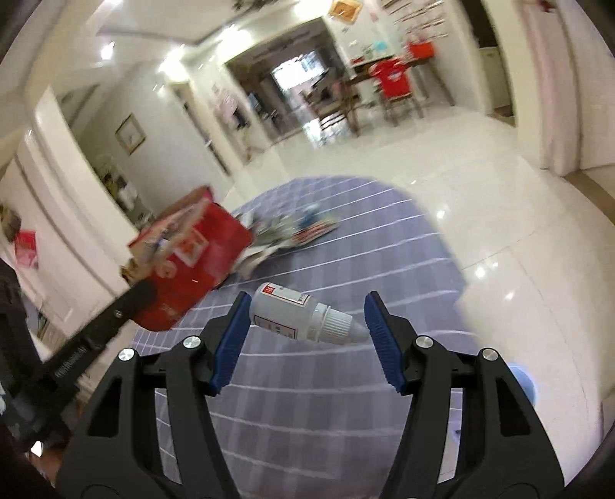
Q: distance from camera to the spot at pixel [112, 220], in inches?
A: 51.1 inches
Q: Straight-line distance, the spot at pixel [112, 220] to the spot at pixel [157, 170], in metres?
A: 1.937 metres
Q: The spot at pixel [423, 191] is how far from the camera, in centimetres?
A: 138.5 centimetres
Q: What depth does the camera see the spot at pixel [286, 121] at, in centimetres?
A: 468.5 centimetres
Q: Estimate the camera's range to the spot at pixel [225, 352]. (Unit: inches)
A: 3.0 inches
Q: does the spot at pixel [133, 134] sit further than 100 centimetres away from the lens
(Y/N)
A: Y
